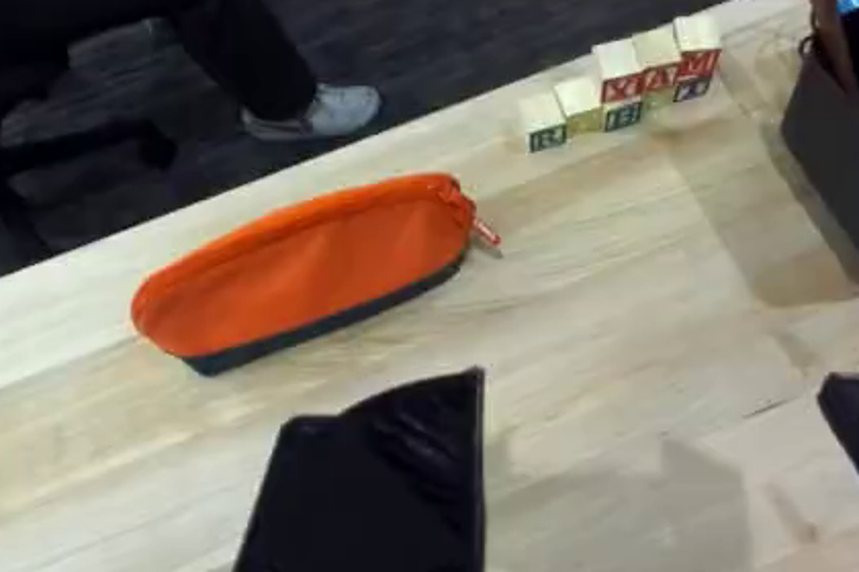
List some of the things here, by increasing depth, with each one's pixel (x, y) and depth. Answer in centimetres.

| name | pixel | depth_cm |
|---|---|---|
| orange pencil case | [313, 268] | 48.9 |
| wooden letter block | [622, 74] | 53.3 |
| wooden letter block | [659, 52] | 53.9 |
| wooden letter block | [698, 35] | 54.1 |
| wooden letter block | [543, 117] | 56.1 |
| wooden letter block | [577, 99] | 56.2 |
| wooden letter block | [624, 115] | 57.1 |
| wooden letter block | [657, 99] | 57.5 |
| wooden letter block | [694, 88] | 58.0 |
| gray shoe | [336, 111] | 153.2 |

